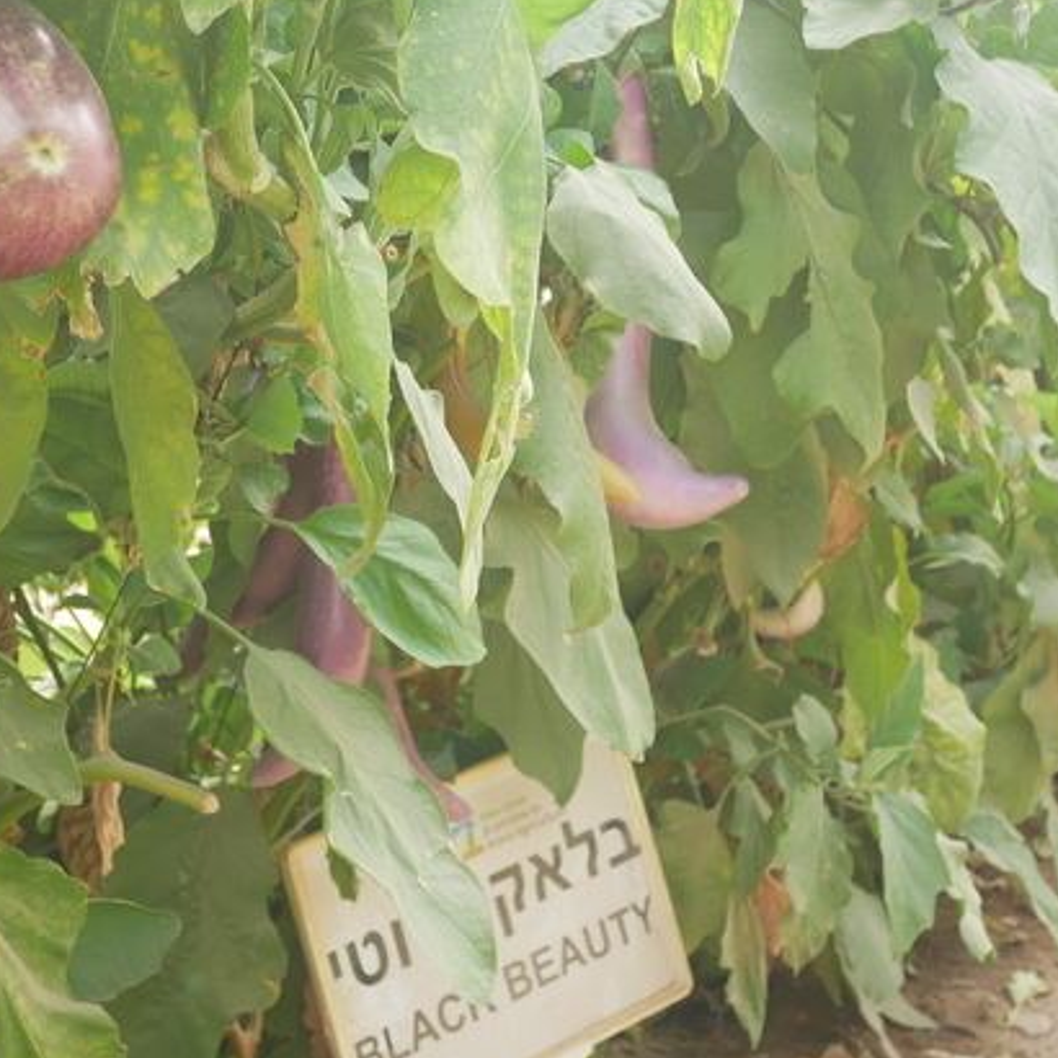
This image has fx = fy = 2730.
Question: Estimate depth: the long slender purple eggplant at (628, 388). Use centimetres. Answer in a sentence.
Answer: Measured from the camera, the long slender purple eggplant at (628, 388) is 135.4 centimetres away.

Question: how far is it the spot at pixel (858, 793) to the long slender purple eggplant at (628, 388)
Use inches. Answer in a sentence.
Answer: As the crow flies, the spot at pixel (858, 793) to the long slender purple eggplant at (628, 388) is 25.5 inches.

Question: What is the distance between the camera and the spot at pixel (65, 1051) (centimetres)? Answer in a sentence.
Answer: The z-distance from the camera to the spot at pixel (65, 1051) is 107.8 centimetres.

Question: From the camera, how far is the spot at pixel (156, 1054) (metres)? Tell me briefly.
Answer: The spot at pixel (156, 1054) sits 1.399 metres from the camera.

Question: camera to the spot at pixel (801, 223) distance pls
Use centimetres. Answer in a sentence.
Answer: The spot at pixel (801, 223) has a depth from the camera of 140.7 centimetres.

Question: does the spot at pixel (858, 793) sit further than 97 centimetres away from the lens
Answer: yes

